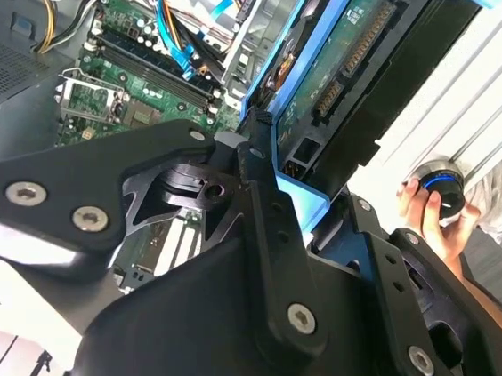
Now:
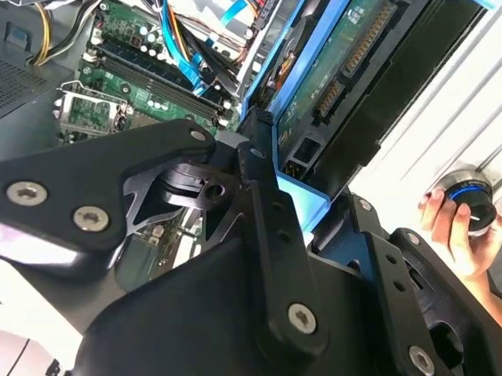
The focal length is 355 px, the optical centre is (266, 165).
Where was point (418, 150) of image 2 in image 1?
[395, 141]
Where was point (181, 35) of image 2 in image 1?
[175, 27]
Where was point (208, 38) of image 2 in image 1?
[200, 31]
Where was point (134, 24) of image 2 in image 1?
[132, 17]
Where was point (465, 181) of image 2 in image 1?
[439, 171]
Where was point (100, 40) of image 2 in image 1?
[100, 30]
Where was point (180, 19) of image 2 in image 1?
[174, 12]
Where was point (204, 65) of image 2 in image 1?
[196, 56]
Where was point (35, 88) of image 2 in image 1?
[38, 73]
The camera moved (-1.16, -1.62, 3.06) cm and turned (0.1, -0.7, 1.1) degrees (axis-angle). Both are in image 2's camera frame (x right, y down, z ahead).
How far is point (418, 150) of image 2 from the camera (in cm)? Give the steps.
In image 1: (395, 141)
Lens distortion: small
With the camera's turn undone = (395, 141) rotated by (-0.1, 0.7, -1.1) degrees = (399, 139)
Disparity in x = 399 − 418 = -19 px
Pixels from centre = 399 − 266 = 133 px
Depth = (focal length × move right − pixels from centre × move ahead) ÷ disparity = (355 × (-1.16) − 133 × 3.06) ÷ (-19) = (-411.8 − 406.98) ÷ (-19) = -818.78 ÷ (-19) = 43.1 cm
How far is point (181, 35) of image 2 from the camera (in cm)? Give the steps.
In image 1: (175, 27)
Lens distortion: small
With the camera's turn undone = (175, 27) rotated by (-0.1, 0.7, -1.1) degrees = (177, 30)
Disparity in y = 30 − 35 = -5 px, too small to triangulate
Depth by eye ≈ 30.7 cm
